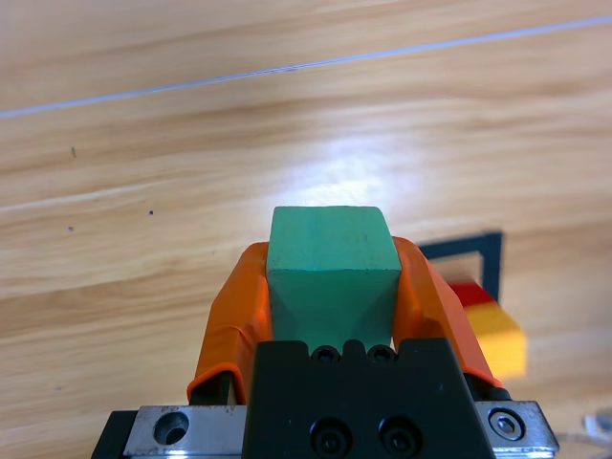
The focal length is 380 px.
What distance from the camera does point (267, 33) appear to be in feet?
0.851

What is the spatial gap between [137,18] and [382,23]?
0.168 metres

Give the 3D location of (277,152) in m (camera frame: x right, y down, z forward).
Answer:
(-0.021, -0.061, 0.289)

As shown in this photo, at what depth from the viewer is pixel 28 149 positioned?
0.277 m

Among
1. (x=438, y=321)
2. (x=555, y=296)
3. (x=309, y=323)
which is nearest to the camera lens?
(x=438, y=321)

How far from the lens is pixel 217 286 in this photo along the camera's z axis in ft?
1.075

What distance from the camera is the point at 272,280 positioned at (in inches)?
4.60

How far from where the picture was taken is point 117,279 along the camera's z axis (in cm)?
31.9

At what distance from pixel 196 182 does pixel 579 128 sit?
30.7 cm

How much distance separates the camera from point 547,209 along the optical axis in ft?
1.056

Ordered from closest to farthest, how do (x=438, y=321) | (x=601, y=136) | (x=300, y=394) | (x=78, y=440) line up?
1. (x=300, y=394)
2. (x=438, y=321)
3. (x=601, y=136)
4. (x=78, y=440)

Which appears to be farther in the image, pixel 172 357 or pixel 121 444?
pixel 172 357

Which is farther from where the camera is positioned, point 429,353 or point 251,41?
point 251,41

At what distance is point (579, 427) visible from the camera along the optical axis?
42.3 centimetres

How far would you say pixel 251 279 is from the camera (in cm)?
11.4

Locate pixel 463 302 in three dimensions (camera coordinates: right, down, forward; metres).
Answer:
(0.133, 0.059, 0.315)

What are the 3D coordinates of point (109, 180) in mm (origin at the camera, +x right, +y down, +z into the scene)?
(-151, -40, 289)

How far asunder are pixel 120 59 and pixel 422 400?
0.939ft

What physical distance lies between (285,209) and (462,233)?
234mm

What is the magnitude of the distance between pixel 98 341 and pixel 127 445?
0.315 meters

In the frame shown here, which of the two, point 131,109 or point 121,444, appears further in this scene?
point 131,109

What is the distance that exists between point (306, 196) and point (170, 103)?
0.122 m

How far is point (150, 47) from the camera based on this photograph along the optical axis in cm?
25.8
